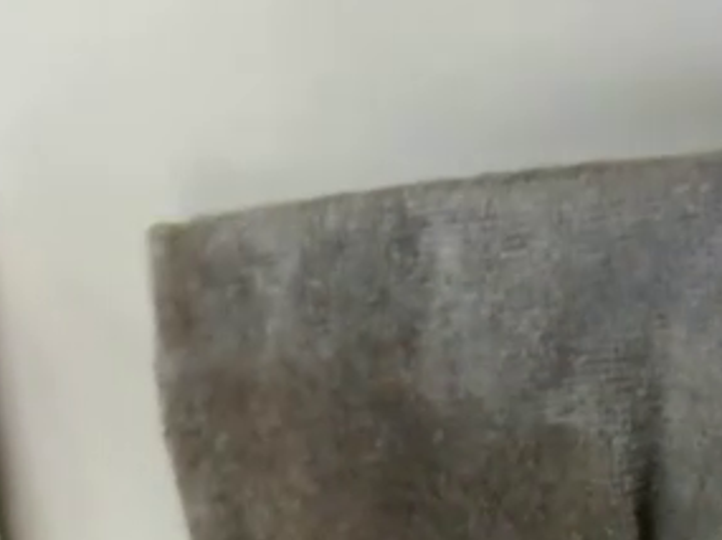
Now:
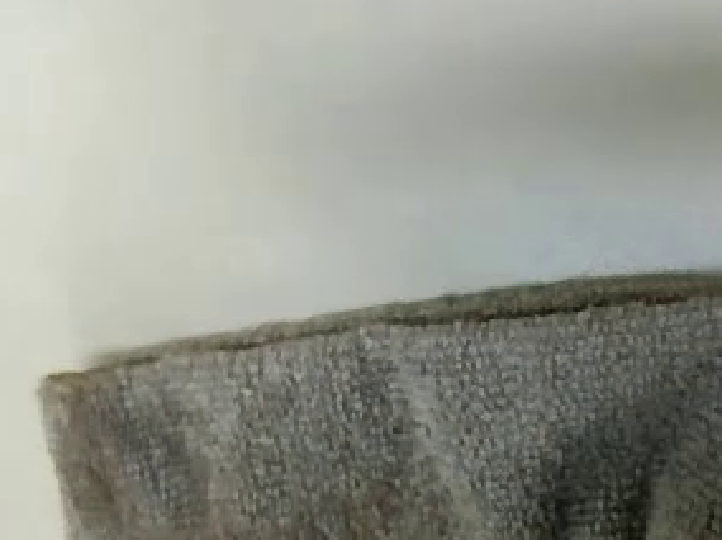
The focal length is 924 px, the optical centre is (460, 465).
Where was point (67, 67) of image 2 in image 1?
out of view
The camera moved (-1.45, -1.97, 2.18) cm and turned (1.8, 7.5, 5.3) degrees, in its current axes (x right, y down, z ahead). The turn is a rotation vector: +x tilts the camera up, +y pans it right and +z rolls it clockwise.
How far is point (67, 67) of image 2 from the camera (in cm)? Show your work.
Same point in image 1: out of view, so can't triangulate
Depth ≈ 15.7 cm
